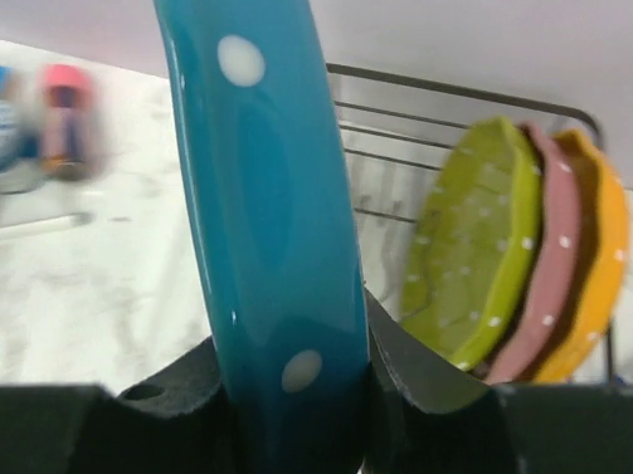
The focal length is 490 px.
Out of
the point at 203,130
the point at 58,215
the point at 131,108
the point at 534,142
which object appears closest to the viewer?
the point at 203,130

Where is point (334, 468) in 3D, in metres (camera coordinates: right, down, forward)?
(0.003, 0.043, 0.092)

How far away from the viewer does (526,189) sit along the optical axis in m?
0.281

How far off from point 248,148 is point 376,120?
442 mm

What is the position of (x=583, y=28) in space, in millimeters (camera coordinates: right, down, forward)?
(191, -149, 345)

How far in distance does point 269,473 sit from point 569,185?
0.866 feet

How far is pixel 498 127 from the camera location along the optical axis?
33.1cm

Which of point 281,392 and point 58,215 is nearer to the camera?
point 281,392

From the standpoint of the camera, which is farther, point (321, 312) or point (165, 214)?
point (165, 214)

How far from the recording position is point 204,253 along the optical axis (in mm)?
78

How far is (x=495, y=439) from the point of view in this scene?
39 millimetres

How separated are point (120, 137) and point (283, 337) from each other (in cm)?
49.0

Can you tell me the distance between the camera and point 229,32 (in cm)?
7.6

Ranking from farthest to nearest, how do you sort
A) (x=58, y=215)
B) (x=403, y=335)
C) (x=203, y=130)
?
(x=58, y=215) → (x=403, y=335) → (x=203, y=130)

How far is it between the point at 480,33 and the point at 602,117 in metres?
0.141

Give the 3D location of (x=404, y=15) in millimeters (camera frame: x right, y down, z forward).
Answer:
(68, -172, 377)

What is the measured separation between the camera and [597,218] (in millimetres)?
276

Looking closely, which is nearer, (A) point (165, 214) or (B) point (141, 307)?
(B) point (141, 307)

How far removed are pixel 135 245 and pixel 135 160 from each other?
94 mm

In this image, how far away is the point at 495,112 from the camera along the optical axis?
17.32 inches

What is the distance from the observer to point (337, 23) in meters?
0.401

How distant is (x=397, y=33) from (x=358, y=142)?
0.445ft

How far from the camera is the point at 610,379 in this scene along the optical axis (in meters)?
0.424
